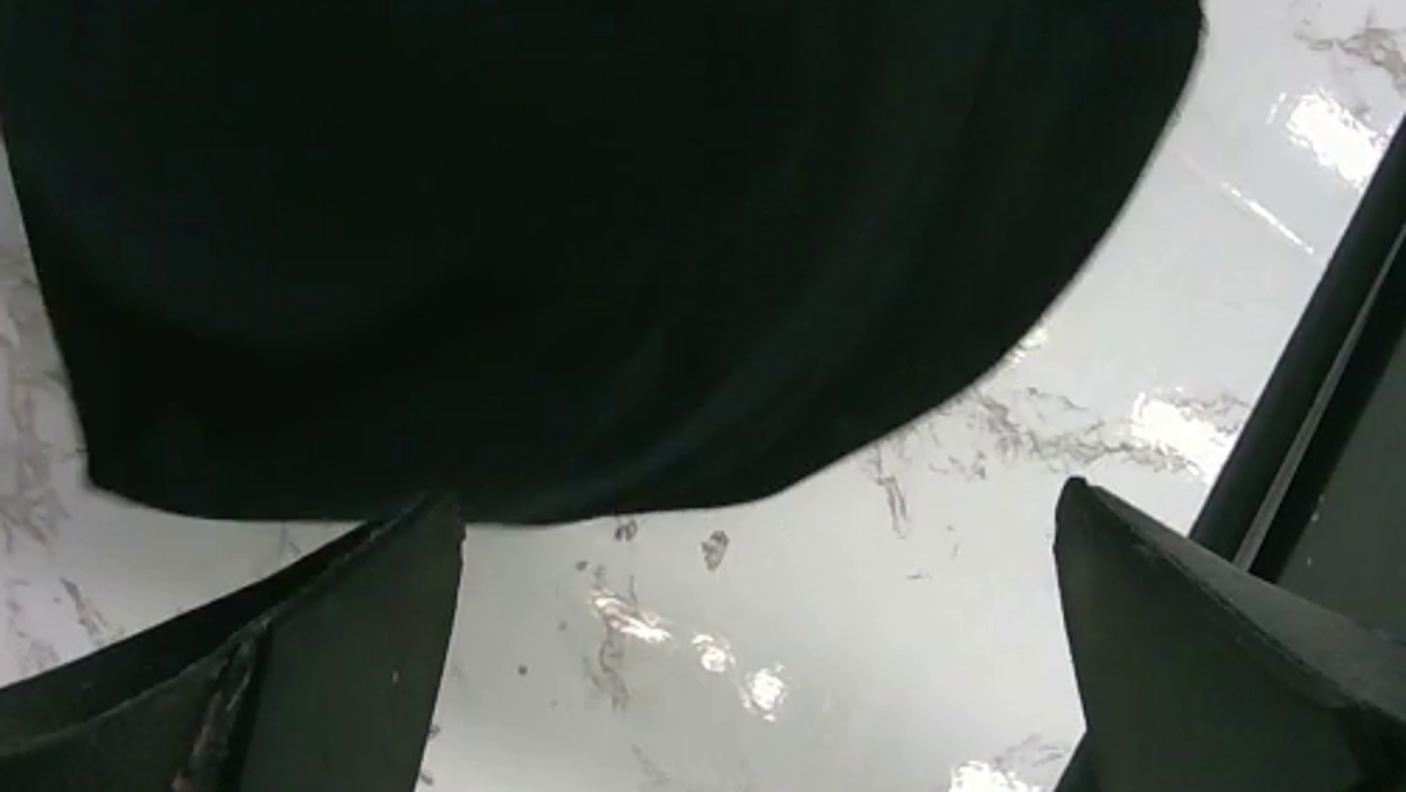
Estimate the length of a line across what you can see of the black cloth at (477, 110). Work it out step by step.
Real span ≈ 29.9 cm
Endpoints: (1, 110), (1171, 110)
Span in the image = 1171 - 1 = 1170 px
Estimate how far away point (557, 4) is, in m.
0.243
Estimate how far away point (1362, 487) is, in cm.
36.7
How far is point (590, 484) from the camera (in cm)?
26.9
